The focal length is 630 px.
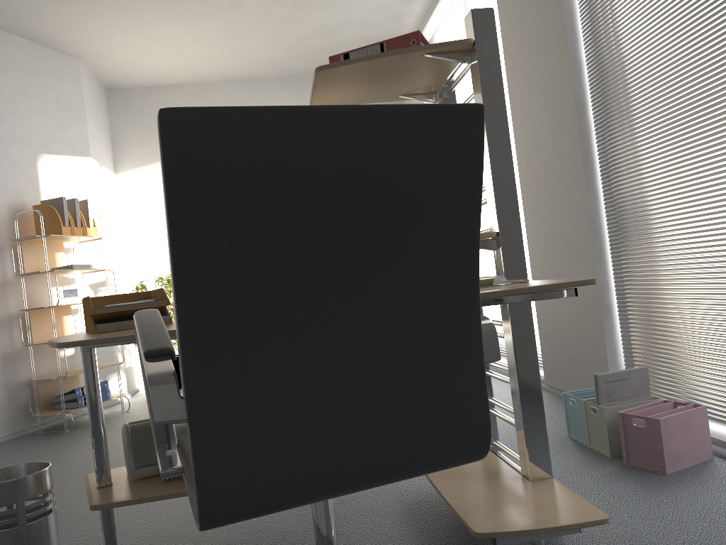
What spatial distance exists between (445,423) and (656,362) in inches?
82.6

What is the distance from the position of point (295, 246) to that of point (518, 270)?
3.72 feet

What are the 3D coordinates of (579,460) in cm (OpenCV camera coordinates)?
(84, 73, 243)

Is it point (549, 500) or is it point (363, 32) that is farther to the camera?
point (363, 32)

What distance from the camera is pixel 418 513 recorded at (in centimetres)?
209

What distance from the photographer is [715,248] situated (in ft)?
7.57

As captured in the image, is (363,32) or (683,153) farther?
(363,32)

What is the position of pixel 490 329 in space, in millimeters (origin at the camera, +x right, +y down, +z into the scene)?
(221, 99, 1087)

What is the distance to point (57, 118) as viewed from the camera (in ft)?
16.9

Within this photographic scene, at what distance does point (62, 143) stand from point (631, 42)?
439 cm

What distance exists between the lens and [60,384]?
4765 millimetres

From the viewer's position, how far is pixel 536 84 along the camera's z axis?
347 cm

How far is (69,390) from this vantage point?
484 cm

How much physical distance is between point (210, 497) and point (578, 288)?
2.74 m

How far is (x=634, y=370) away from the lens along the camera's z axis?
8.14 feet

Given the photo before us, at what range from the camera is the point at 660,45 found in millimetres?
2498

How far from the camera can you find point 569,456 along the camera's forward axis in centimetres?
249

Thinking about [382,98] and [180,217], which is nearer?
[180,217]

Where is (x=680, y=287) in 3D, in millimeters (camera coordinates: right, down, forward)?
(1282, 59, 2540)

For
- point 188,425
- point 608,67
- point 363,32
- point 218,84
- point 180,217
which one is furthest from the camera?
point 218,84

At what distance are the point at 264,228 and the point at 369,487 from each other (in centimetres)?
45

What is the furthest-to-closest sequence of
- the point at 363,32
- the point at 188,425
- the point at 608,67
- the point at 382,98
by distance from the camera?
1. the point at 363,32
2. the point at 608,67
3. the point at 382,98
4. the point at 188,425

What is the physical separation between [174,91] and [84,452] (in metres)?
3.94
